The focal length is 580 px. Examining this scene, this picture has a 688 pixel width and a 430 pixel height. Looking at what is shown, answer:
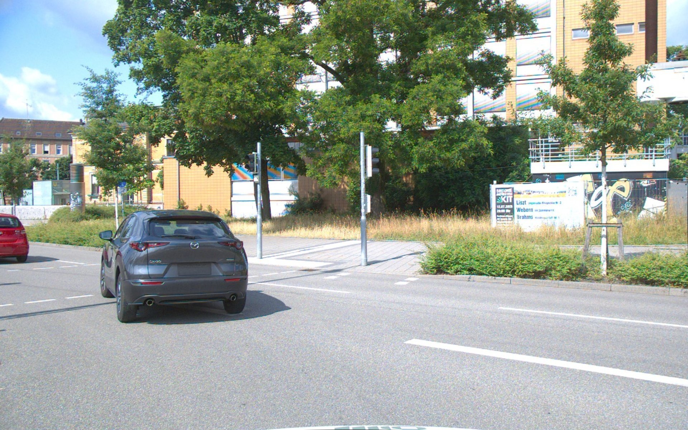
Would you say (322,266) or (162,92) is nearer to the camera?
(322,266)

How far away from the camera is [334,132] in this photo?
2421 cm

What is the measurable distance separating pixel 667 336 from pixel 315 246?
1513 centimetres

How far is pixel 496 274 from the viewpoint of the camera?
12.9 meters

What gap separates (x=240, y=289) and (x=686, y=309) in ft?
22.6

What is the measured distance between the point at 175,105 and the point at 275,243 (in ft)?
34.8

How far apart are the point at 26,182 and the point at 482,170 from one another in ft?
80.7

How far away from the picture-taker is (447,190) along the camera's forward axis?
3093cm

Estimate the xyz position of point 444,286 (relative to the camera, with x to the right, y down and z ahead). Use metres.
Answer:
(1.96, 1.47, 11.94)

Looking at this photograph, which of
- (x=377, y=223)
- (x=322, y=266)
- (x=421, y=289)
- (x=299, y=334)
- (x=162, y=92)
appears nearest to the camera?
(x=299, y=334)

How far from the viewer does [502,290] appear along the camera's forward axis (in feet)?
36.8

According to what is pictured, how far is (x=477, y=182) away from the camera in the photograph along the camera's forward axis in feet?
99.2

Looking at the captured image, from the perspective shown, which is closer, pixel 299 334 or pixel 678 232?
pixel 299 334

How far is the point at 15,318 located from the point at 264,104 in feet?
53.5

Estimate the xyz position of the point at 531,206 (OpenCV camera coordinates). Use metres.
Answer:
(6.85, -0.18, 21.81)

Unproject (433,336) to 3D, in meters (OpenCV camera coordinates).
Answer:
(1.03, 1.46, 7.12)

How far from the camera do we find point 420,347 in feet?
21.8

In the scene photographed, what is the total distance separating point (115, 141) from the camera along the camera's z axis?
2294 cm

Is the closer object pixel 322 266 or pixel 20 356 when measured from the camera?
pixel 20 356

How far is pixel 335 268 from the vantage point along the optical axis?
1537cm

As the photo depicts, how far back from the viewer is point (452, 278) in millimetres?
13291

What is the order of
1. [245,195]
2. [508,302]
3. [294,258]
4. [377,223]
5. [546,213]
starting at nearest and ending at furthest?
1. [508,302]
2. [294,258]
3. [546,213]
4. [377,223]
5. [245,195]

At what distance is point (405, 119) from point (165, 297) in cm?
1859
